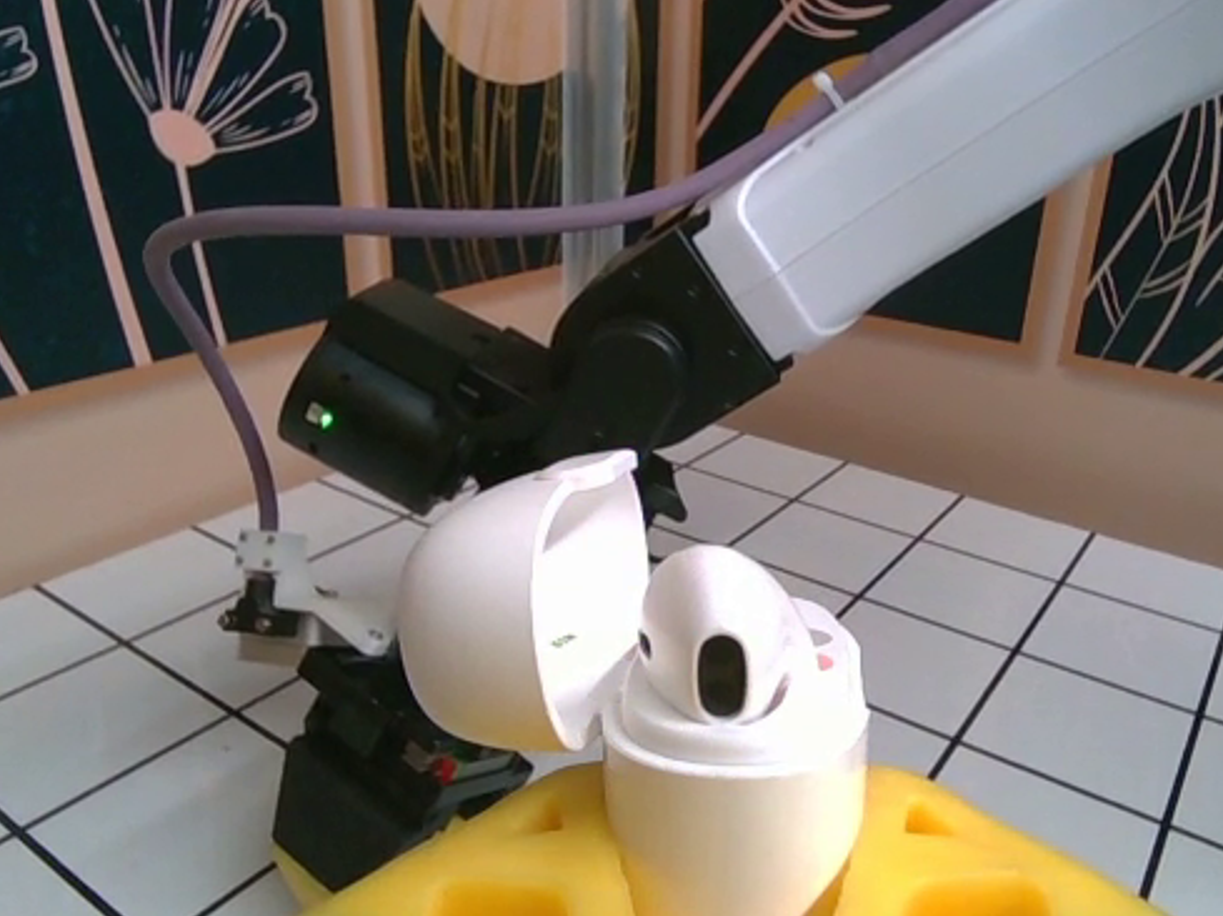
Using only one horizontal arrow key, which one, left or right, walks a crosshair from the seated earbud @ (716, 659) onto the lid?
Left.
Suppose the robot spins its wrist half a turn around the camera's viewing axis. Would the lid then appear left or right of the seated earbud @ (716, 659)?
Right.
